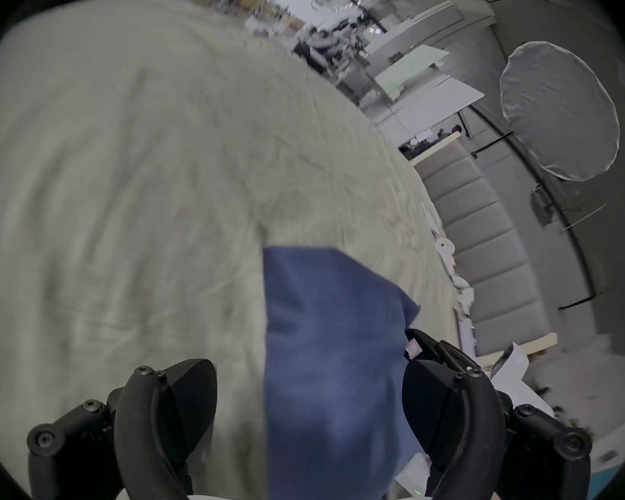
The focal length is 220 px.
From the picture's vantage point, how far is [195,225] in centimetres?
12.4

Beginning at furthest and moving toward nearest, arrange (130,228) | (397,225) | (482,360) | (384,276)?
(482,360)
(397,225)
(384,276)
(130,228)

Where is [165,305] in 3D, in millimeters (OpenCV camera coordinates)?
(-76, 28, 93)

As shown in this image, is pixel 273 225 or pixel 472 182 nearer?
pixel 273 225

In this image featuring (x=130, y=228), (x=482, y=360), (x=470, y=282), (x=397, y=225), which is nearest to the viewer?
(x=130, y=228)

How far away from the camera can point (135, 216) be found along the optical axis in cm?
9.7

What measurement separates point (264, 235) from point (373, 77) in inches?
185.20

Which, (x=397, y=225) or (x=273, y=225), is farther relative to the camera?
(x=397, y=225)

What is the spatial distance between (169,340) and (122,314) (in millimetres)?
27

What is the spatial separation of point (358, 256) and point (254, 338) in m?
0.161

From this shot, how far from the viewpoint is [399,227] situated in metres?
0.423

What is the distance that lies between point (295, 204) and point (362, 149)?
0.377 m

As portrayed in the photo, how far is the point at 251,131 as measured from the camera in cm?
21.0

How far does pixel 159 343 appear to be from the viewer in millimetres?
83

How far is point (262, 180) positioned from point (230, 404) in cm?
17.4

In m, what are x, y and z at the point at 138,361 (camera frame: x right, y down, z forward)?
(-0.082, 0.051, 0.071)

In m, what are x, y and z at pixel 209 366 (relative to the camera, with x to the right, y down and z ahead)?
(-0.051, 0.056, 0.088)

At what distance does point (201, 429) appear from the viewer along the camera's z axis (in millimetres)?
61

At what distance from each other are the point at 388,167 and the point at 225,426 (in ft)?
2.264

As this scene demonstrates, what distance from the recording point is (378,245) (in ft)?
0.994

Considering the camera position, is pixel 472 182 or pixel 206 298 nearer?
pixel 206 298

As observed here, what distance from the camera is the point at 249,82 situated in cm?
26.9

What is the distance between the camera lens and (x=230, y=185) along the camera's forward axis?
0.519 feet
